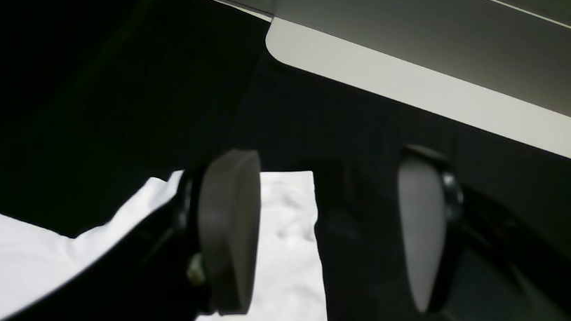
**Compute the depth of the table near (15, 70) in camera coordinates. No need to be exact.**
Roughly 14 in.

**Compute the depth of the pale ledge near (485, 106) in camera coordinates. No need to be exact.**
Roughly 16 in.

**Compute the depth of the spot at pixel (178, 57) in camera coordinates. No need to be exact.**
Roughly 15 in.

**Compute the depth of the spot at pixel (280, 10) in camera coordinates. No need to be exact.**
Roughly 17 in.

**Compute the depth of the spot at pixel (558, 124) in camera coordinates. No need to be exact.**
Roughly 16 in.

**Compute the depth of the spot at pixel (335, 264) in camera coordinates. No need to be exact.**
Roughly 12 in.

